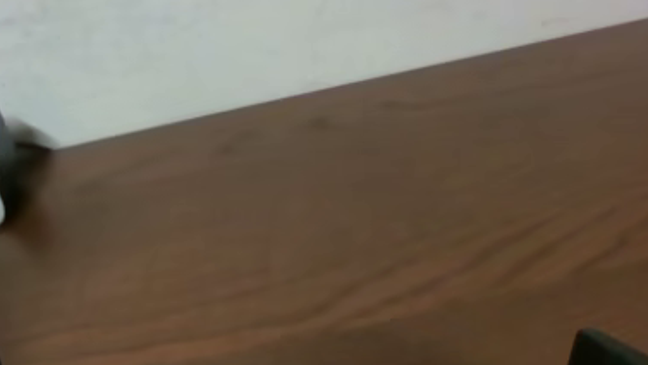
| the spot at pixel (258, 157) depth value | 498 mm |
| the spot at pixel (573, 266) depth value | 335 mm |
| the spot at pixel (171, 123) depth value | 595 mm |
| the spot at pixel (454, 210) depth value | 394 mm |
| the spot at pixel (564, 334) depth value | 295 mm |
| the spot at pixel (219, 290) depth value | 357 mm |
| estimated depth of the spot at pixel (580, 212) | 375 mm |
